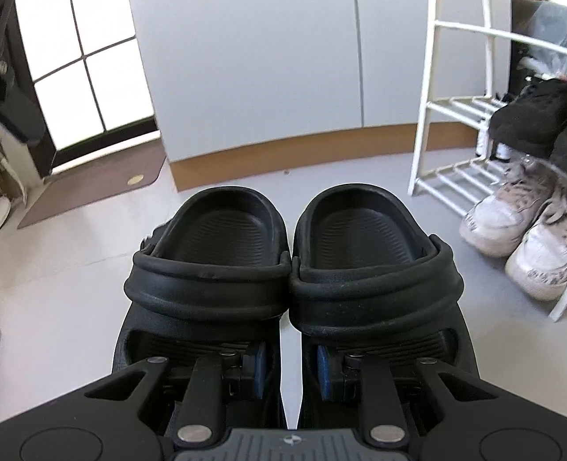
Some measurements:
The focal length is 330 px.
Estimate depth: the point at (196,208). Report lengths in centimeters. 20
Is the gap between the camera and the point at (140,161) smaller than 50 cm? No.
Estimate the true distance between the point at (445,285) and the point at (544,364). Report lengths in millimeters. 403
